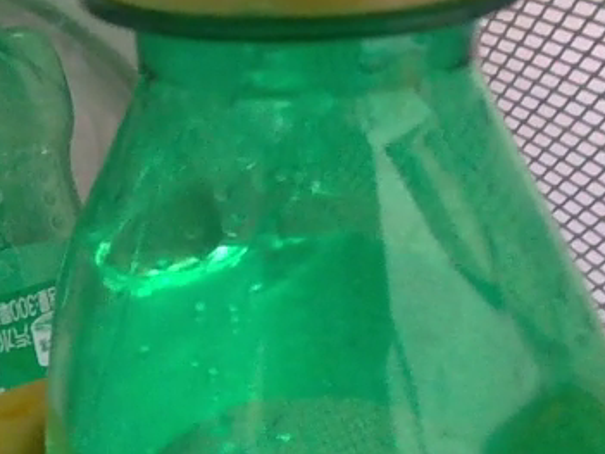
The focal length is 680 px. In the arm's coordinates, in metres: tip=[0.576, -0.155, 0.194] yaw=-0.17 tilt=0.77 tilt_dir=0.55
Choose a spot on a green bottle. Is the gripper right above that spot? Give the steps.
Green bottle: pixel (328, 313)
Where the gripper would land: (65, 289)
Gap right in the image ≈ -0.016 m (measured in the arm's xy plane; from this camera angle, the point appears right of the landing spot)
Gap up in the image ≈ 0.018 m (measured in the arm's xy plane; from this camera angle, the point appears below the landing spot)
Image right, in the arm's axes = (cos(yaw), sin(yaw)) = (cos(-0.17), sin(-0.17)) = (0.986, -0.169)
Image up, in the arm's axes = (-sin(yaw), cos(yaw)) = (0.169, 0.986)
Move = gap right × image right + gap up × image up = -0.016 × (0.986, -0.169) + 0.018 × (0.169, 0.986) = (-0.013, 0.020) m
New position = tip + move = (0.576, -0.155) + (-0.013, 0.020) = (0.563, -0.135) m
Length of the move = √((-0.013)² + 0.020²) = 0.024 m
Lined up (within 0.02 m)? 0.024 ≥ 0.02, so no
